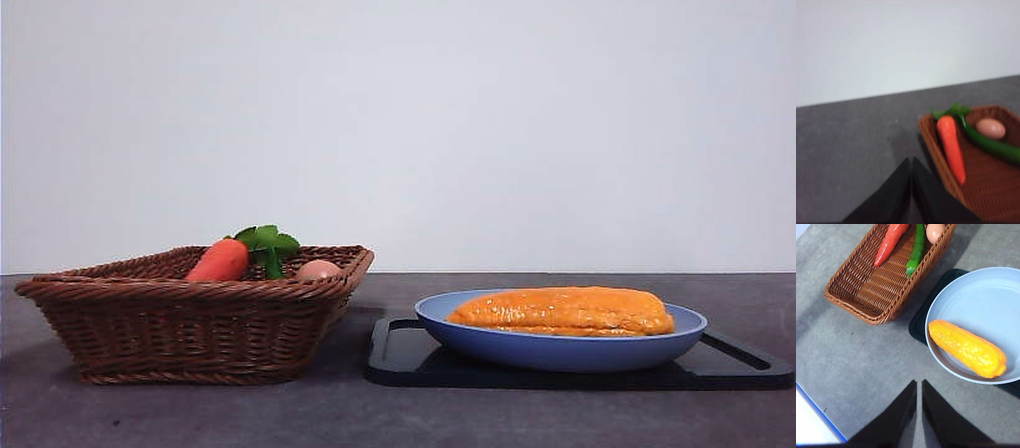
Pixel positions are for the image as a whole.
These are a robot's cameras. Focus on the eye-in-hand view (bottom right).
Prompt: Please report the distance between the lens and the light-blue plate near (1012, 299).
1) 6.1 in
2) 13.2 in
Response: 2

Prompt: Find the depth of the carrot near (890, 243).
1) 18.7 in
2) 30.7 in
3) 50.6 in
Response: 1

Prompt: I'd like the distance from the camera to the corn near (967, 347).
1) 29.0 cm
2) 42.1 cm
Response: 1

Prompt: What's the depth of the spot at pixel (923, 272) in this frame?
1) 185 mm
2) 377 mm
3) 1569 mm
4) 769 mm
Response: 2

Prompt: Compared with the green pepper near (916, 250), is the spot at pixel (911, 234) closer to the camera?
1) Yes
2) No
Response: 2

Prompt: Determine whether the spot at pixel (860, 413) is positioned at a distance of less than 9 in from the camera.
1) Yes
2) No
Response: 2

